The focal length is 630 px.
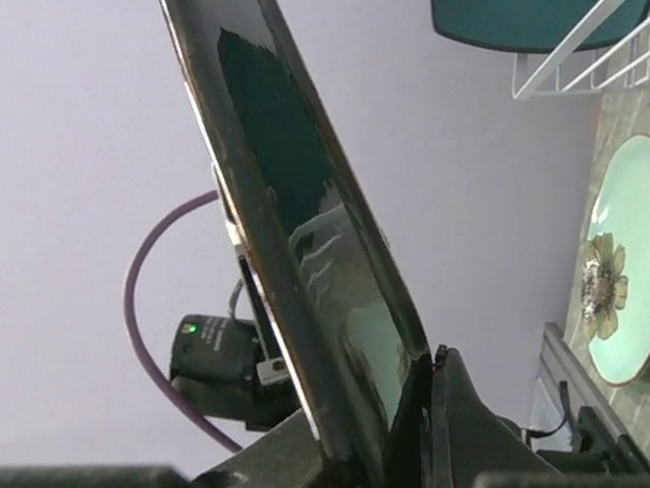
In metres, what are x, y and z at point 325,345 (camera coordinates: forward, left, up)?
(0.084, 0.000, -0.014)

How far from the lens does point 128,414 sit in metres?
0.856

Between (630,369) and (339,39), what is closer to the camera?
(630,369)

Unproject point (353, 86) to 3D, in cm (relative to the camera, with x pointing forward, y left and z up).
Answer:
(73.7, -3.6, 18.1)

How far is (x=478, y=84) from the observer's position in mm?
716

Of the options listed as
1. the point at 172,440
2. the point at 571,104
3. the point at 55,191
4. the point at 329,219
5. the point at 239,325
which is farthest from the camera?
the point at 172,440

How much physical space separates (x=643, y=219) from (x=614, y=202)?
5.8cm

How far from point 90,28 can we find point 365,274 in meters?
0.738

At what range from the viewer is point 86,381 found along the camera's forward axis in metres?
0.851

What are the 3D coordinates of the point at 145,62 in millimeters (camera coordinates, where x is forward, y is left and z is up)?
(761, 197, 203)

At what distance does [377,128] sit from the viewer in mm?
742

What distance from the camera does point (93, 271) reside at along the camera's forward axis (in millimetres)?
819

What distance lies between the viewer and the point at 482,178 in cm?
73.5

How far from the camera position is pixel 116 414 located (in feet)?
2.812

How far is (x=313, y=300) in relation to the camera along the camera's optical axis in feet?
0.288

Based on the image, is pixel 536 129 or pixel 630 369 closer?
pixel 630 369

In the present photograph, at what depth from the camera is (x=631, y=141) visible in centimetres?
47.3

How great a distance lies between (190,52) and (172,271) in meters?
0.733

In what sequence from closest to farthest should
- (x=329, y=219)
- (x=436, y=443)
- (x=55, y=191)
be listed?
(x=436, y=443)
(x=329, y=219)
(x=55, y=191)

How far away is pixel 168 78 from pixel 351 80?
0.206 metres

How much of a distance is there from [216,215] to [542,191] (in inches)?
15.41

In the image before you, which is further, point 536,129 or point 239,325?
point 536,129

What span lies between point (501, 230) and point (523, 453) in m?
0.693
